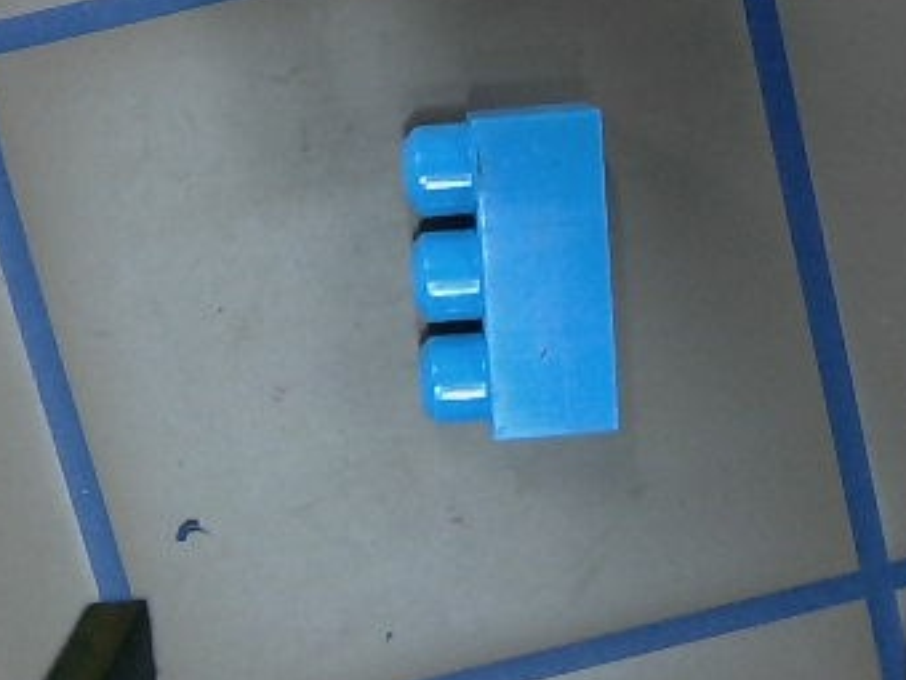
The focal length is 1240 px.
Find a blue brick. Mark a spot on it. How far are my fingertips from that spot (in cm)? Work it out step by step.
Where the fingertips would meet: pixel (537, 621), depth ~ 16.0 cm
Blue brick: pixel (526, 273), depth ~ 35.6 cm
Forward = object depth - fingertip depth = 35.6 - 16.0 = 19.6 cm
Right of the fingertips ~ 1.2 cm
Down from the fingertips ~ -3.0 cm
Distance = sqrt(forward**2 + right**2 + down**2) = sqrt(19.6**2 + 1.2**2 + (-3.0)**2) = 19.9 cm
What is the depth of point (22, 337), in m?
0.38
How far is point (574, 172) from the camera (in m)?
0.35
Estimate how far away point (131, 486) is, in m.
0.39
